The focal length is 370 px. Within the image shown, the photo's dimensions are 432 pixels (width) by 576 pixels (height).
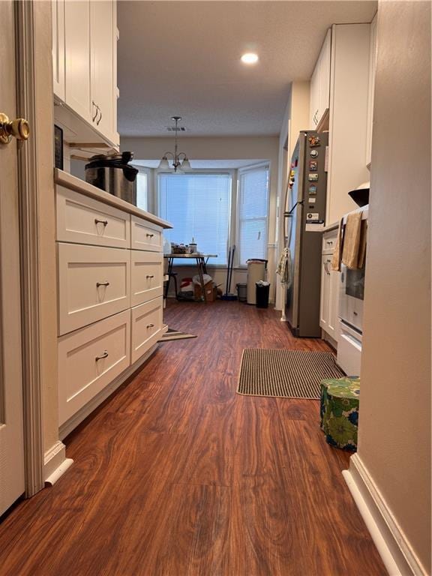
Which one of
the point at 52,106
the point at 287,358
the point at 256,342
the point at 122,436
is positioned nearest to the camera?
the point at 52,106

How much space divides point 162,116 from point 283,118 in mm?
1613

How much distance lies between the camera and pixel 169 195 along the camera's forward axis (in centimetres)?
646

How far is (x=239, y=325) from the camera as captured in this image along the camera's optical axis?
3.61 m

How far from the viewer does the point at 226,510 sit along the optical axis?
895 mm

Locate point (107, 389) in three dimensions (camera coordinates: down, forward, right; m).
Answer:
(0.44, 1.59, -0.47)

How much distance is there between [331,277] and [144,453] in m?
1.90

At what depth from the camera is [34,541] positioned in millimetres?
783

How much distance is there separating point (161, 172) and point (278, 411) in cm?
560

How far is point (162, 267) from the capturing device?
2.55m

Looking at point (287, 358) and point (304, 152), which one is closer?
point (287, 358)

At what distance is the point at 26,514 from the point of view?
863 mm

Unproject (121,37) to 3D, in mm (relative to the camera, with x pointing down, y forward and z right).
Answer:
(-2132, 3119, -806)

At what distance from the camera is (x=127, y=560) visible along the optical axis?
2.42 feet

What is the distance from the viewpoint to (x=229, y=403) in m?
1.60

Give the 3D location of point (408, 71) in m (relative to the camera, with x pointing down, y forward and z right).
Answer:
(-0.43, 0.73, 0.38)

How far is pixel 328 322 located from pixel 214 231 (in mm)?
4052

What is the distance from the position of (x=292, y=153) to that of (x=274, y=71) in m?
0.84

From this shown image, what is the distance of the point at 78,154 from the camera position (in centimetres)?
252

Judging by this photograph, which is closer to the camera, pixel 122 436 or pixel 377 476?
pixel 377 476

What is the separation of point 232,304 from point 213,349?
9.46 ft

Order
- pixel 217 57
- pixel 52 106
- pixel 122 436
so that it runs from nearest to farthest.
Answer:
pixel 52 106
pixel 122 436
pixel 217 57
